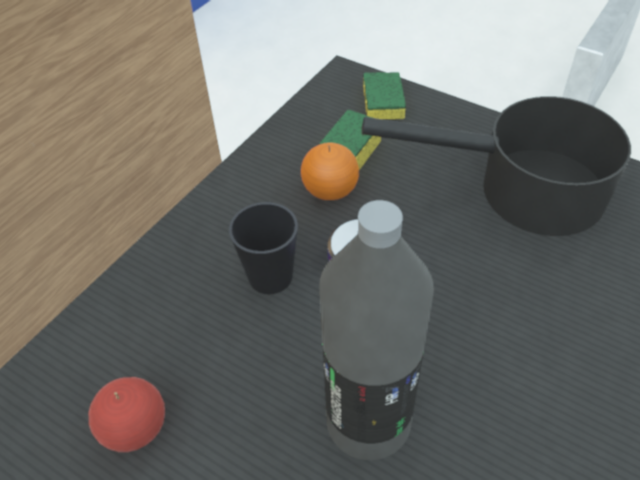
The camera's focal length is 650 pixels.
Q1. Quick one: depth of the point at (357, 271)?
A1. 46.2 centimetres.

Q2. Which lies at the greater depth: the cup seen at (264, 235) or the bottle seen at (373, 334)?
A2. The cup.

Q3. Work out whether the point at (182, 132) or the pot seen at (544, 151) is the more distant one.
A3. The point at (182, 132).

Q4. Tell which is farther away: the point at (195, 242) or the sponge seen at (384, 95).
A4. The sponge seen at (384, 95).

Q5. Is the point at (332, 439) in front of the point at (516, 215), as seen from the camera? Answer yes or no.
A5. Yes.

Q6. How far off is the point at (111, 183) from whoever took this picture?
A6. 126.1 centimetres.

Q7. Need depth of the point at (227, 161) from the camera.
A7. 94.3 centimetres.

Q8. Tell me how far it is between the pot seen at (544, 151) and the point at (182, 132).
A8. 76.6 centimetres.

